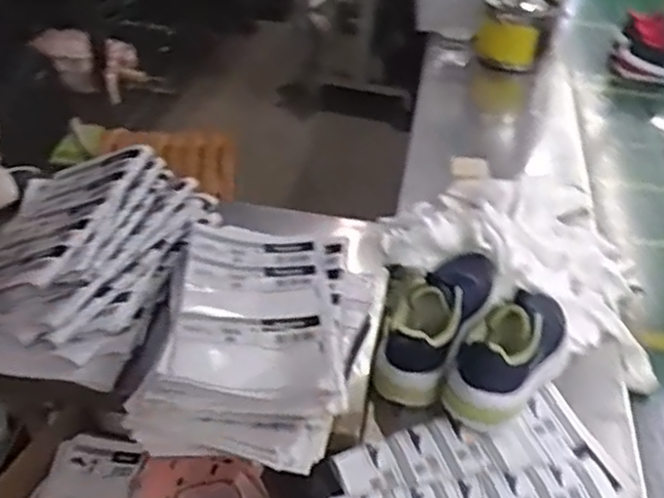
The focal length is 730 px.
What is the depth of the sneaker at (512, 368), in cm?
70.6
